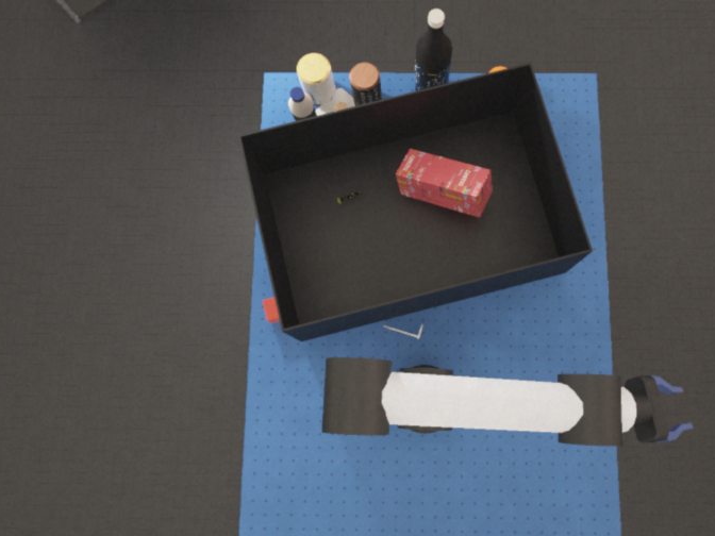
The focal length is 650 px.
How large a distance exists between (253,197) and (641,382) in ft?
2.643

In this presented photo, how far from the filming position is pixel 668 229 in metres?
2.169

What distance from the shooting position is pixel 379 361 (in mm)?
1024

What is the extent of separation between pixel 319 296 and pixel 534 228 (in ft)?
1.648

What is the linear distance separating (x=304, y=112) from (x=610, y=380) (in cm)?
82.7

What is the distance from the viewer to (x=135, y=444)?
2.172m

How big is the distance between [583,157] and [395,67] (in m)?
1.086

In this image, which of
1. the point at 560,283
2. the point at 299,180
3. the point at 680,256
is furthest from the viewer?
the point at 680,256

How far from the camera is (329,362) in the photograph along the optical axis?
40.99 inches

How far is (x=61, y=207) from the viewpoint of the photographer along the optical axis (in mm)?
2355

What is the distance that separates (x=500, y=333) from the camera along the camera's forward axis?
4.600 ft

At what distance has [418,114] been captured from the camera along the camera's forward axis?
139.1cm

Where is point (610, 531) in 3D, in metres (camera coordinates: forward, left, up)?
(1.306, -0.516, -0.539)

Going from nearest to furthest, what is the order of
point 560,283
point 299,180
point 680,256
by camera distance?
point 560,283
point 299,180
point 680,256

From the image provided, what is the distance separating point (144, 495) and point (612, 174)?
189.0cm

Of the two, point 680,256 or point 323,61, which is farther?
point 680,256

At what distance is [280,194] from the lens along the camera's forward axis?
4.925 feet

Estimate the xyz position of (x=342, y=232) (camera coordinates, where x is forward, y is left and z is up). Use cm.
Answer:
(147.2, 3.4, 8.0)

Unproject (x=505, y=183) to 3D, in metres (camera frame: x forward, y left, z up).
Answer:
(1.464, -0.337, 0.192)

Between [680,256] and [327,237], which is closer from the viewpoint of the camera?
[327,237]

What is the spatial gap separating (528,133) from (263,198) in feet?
1.945

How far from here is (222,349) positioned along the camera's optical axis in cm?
221.0
